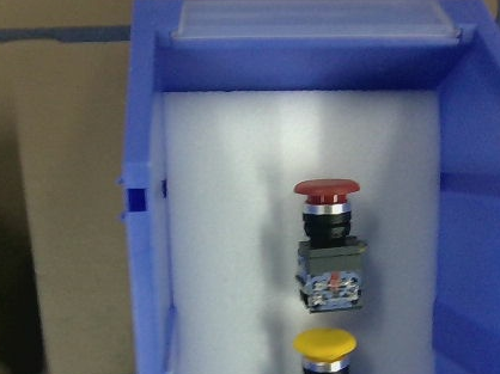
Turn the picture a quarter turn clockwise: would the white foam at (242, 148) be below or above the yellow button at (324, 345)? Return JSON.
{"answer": "above"}
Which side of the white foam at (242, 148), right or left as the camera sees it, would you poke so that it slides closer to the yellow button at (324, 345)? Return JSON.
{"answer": "left"}
